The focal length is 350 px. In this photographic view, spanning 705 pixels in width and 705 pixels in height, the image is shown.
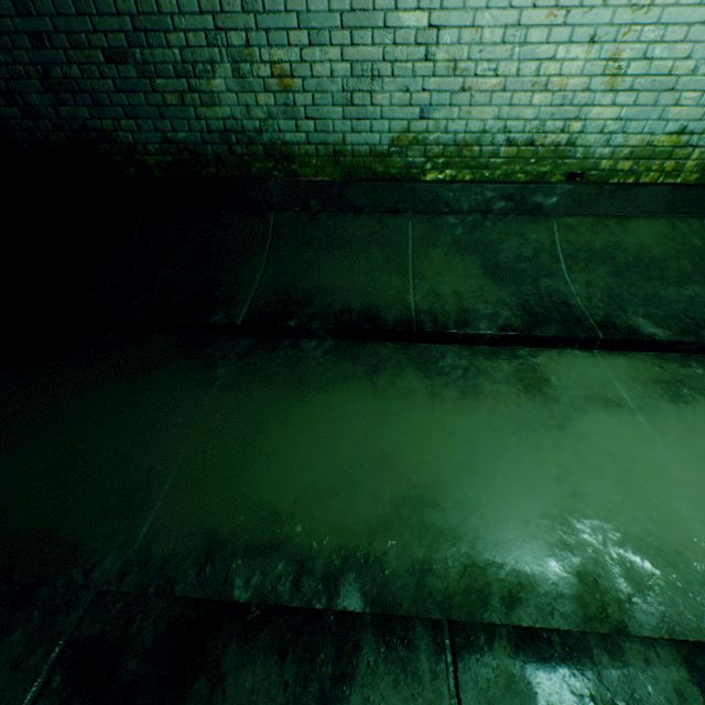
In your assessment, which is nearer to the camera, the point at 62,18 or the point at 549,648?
the point at 549,648

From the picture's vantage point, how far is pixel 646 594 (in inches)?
53.5

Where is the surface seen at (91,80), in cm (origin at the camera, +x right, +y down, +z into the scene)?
(-213, -222, 288)

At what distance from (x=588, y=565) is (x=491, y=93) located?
3.17m

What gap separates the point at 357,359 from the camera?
7.90 ft

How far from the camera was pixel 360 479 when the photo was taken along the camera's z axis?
5.68 feet

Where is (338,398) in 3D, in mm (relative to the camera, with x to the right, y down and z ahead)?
(-84, 278, 2141)

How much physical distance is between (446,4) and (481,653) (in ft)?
11.9

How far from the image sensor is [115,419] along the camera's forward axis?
2.03 metres

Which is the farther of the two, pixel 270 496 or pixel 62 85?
pixel 62 85

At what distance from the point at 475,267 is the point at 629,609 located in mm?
2333

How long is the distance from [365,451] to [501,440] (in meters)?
0.74

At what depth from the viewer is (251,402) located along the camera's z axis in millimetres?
2117

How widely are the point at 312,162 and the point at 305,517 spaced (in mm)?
2908

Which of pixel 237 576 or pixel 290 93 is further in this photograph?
pixel 290 93

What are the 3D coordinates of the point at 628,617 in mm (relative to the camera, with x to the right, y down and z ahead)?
(1021, 980, 1304)

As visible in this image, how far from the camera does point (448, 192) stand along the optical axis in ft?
10.3

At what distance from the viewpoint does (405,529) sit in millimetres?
1550

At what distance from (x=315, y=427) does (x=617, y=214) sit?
3283mm

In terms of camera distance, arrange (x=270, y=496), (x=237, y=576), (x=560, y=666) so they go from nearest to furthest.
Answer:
(x=560, y=666) < (x=237, y=576) < (x=270, y=496)

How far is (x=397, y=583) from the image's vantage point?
1393 millimetres

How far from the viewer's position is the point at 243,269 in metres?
3.01

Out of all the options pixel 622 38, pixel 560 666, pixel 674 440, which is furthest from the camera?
pixel 622 38
